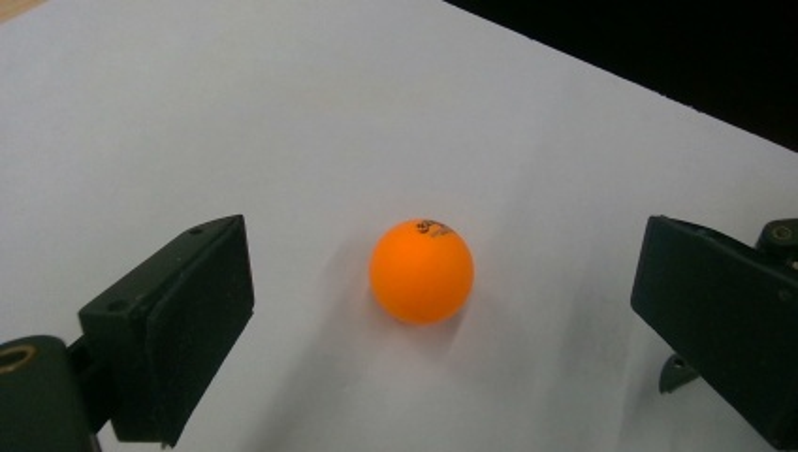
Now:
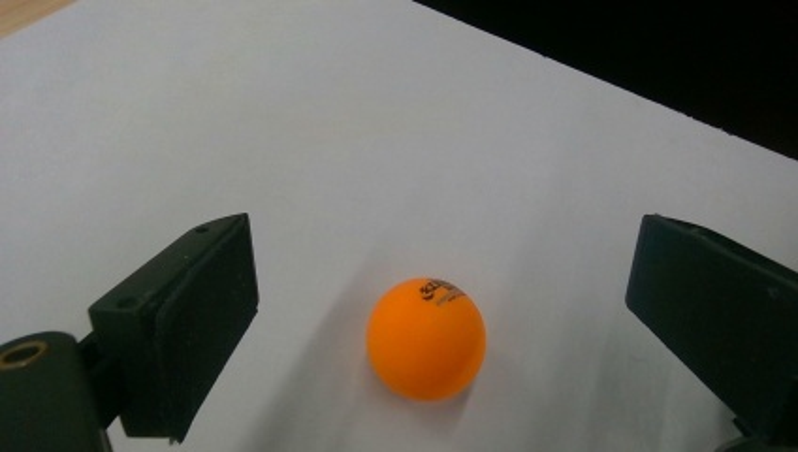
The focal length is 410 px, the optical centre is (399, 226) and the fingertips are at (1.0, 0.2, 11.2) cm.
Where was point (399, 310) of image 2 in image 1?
[398, 245]
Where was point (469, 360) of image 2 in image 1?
[460, 287]
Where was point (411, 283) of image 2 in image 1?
[408, 222]
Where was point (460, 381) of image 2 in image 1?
[452, 305]
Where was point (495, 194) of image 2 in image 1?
[484, 158]
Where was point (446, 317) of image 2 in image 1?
[439, 249]
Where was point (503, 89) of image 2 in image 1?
[494, 68]
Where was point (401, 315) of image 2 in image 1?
[400, 249]
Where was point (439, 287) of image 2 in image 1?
[433, 224]
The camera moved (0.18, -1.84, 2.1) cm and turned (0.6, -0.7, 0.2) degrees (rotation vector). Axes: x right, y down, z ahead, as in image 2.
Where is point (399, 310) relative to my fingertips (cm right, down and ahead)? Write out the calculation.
In image 1: (398, 245)
Lens distortion: small
Without the rotation = (398, 245) rotated by (-0.6, 0.7, -0.2) degrees = (403, 249)
Parallax in y = 249 - 310 = -61 px
Pixels from centre = 249 - 226 = 23 px
Depth = (focal length * move down - pixels from centre * move ahead) / parallax = (410 * (-1.84) - 23 * 2.1) / (-61) = (-754.4 - 48.3) / (-61) = -802.7 / (-61) = 13.2 cm
Right of the camera = (x - centre x) * depth / focal length = (399 - 399) * 13.2 / 410 = 0.0 cm
Down from the camera = (y - centre y) * depth / focal length = (310 - 226) * 13.2 / 410 = 2.7 cm
Offset = (right, down, depth) - fingertips = (0.0, 2.7, 13.2) - (1.0, 0.2, 11.2) = (-1.0, 2.5, 2.0) cm
Between the fingers? no
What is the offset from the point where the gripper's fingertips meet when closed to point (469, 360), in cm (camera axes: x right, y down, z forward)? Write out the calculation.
In image 1: (460, 287)
Lens distortion: small
Without the rotation = (460, 287) rotated by (-0.6, 0.7, -0.2) degrees = (465, 291)
Parallax in y = 291 - 360 = -69 px
Pixels from centre = 291 - 226 = 65 px
Depth = (focal length * move down - pixels from centre * move ahead) / parallax = (410 * (-1.84) - 65 * 2.1) / (-69) = (-754.4 - 136.5) / (-69) = -890.9 / (-69) = 12.9 cm
Right of the camera = (x - centre x) * depth / focal length = (469 - 399) * 12.9 / 410 = 2.2 cm
Down from the camera = (y - centre y) * depth / focal length = (360 - 226) * 12.9 / 410 = 4.2 cm
Offset = (right, down, depth) - fingertips = (2.2, 4.2, 12.9) - (1.0, 0.2, 11.2) = (1.2, 4.0, 1.7) cm
Between the fingers? no
